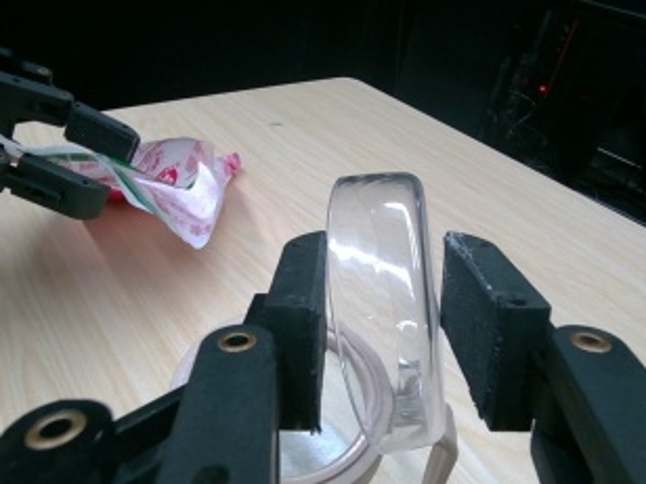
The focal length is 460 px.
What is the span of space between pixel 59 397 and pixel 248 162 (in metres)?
0.286

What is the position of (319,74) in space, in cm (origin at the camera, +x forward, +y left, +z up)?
(143.7, 0.8, 53.0)

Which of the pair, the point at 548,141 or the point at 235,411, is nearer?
the point at 235,411

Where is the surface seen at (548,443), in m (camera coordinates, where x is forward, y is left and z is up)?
(0.070, -0.035, -0.032)

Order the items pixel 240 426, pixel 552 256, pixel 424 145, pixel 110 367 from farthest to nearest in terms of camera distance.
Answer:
1. pixel 424 145
2. pixel 552 256
3. pixel 110 367
4. pixel 240 426

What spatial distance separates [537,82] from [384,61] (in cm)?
72.9

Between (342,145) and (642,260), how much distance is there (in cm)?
33.2

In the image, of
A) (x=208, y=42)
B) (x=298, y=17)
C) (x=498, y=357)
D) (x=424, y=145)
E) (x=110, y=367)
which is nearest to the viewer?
(x=498, y=357)

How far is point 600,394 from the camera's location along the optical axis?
56 millimetres

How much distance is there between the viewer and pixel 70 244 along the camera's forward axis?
349 mm

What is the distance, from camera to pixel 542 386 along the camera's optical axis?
2.80 inches

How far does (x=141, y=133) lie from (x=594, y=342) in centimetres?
50.9

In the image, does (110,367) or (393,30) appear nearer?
(110,367)

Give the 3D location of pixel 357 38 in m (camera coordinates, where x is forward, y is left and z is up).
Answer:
(1.440, -0.112, 0.648)

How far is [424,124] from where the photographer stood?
2.016ft

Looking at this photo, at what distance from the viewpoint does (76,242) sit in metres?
0.352

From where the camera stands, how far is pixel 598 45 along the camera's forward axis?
4.928 ft

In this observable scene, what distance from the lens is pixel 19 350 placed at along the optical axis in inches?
10.75

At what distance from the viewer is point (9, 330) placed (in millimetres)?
284

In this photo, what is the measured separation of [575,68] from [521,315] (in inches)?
76.79

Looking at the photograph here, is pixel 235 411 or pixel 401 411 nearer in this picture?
pixel 235 411

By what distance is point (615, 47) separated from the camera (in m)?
1.400

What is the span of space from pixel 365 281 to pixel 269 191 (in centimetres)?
35.1
